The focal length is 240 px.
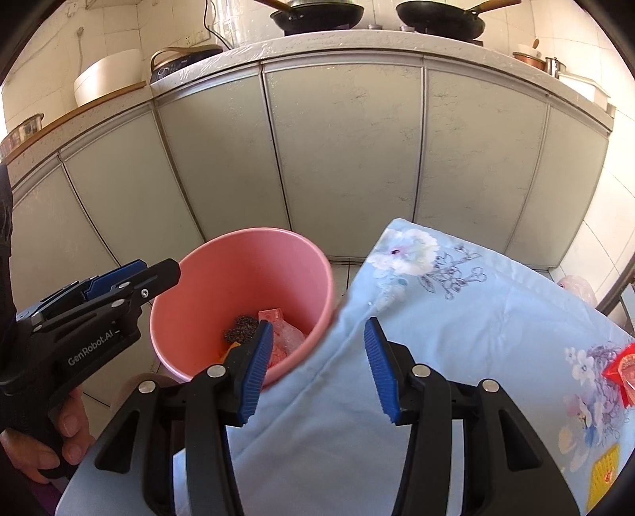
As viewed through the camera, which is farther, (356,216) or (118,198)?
(356,216)

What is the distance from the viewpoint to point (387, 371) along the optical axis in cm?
7.9

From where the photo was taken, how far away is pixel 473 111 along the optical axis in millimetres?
433

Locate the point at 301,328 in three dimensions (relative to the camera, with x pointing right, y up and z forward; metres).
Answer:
(-0.030, -0.117, 0.420)

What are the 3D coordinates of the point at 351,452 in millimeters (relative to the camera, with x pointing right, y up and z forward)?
(25, -145, 142)

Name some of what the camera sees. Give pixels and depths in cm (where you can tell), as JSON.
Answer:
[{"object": "red wrapper", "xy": [623, 371]}, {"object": "blue floral tablecloth", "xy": [456, 337], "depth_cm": 19.9}, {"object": "dark scrubber", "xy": [241, 335], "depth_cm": 35.9}]

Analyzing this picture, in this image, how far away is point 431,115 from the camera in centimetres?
47.5

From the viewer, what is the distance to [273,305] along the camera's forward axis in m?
0.42

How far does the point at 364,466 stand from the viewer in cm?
13.2

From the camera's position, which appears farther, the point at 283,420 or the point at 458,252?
the point at 458,252

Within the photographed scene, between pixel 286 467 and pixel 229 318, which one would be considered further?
pixel 229 318

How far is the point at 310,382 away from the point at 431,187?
626 millimetres

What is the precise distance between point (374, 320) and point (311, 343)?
10.1 cm

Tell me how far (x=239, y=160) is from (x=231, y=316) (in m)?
0.48

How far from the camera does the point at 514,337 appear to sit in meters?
0.18

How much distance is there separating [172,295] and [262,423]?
206mm

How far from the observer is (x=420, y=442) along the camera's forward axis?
0.148ft

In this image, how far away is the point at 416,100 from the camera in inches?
17.99
